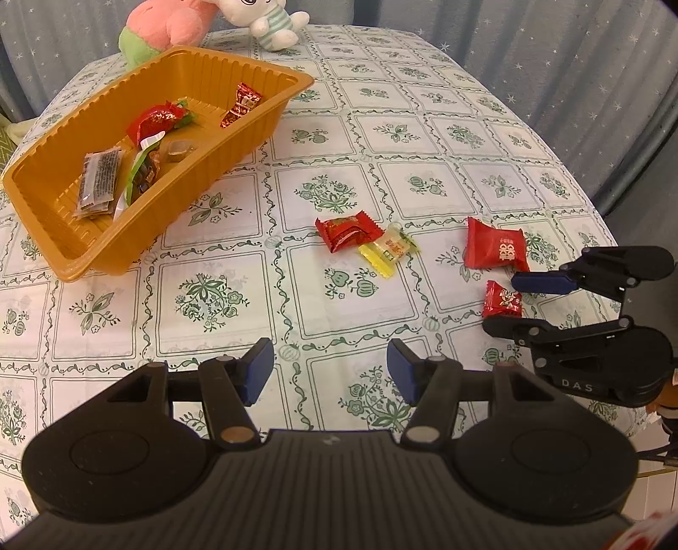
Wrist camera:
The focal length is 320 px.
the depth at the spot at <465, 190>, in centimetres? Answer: 29.5 cm
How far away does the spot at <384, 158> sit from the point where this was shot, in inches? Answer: 12.0 in
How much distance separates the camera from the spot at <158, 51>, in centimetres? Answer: 32.6 cm
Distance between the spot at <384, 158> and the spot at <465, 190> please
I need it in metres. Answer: 0.089 m
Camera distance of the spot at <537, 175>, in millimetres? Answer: 332 mm
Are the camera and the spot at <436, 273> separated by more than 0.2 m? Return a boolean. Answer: true
